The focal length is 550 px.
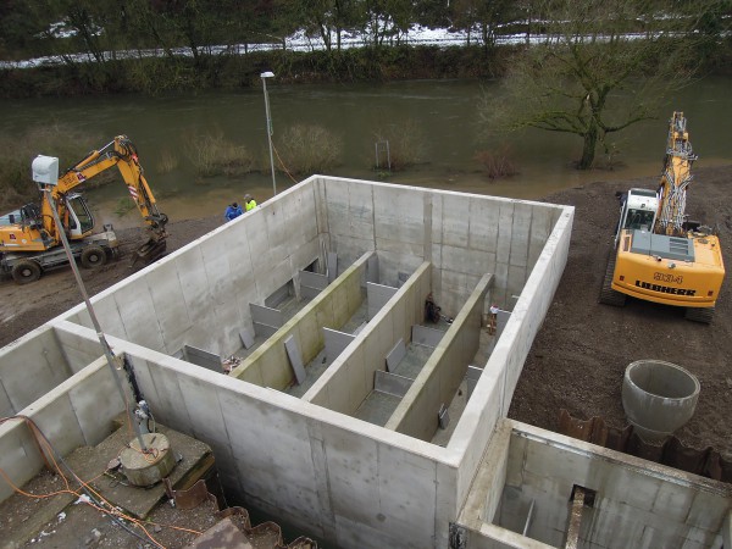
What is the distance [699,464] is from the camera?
697cm

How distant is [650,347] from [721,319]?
5.76 ft

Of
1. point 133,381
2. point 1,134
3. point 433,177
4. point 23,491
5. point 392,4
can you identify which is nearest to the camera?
point 23,491

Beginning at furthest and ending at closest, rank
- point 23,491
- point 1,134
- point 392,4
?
point 392,4 → point 1,134 → point 23,491

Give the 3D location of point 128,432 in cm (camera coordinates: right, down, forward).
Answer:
(-303, 201, 696)

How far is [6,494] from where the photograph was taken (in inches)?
241

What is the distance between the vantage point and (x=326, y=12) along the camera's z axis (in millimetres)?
35094

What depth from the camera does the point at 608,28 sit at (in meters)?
17.5

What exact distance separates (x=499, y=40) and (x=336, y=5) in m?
10.8

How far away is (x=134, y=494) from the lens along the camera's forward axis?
19.9ft

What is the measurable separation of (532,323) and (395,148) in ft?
48.6

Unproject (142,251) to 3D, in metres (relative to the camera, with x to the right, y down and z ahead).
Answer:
(-5.91, -0.60, 14.43)

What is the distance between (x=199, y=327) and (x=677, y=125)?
1227 cm

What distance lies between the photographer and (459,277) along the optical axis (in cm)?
1305

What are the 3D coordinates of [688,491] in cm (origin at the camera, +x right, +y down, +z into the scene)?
(390, 261, 659)

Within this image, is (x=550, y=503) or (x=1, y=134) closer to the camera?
(x=550, y=503)

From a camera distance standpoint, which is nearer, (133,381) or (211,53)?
(133,381)

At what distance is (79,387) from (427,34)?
39.0 metres

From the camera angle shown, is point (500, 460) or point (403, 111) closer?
point (500, 460)

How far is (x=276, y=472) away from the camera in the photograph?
23.1 ft

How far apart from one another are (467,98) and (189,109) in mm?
16256

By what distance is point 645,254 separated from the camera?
951cm

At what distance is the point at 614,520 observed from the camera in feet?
24.6
